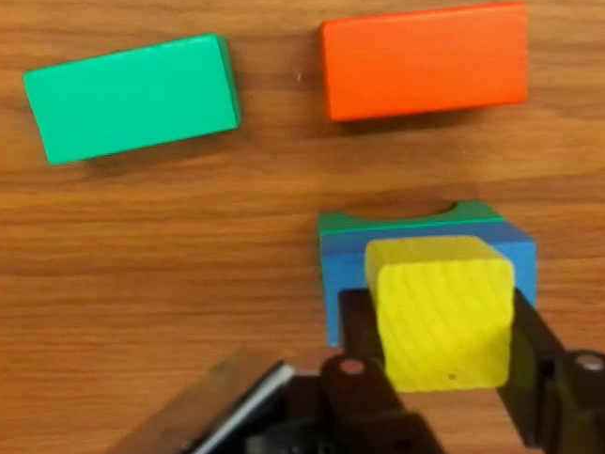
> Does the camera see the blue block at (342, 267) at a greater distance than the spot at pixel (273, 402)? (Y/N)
Y
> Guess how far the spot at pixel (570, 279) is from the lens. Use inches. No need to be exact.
10
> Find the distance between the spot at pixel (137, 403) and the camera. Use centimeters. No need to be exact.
27
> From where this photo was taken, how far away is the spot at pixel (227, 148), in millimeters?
245
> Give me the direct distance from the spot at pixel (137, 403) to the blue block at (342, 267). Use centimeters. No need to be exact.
12
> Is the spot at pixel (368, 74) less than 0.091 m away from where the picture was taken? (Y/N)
N
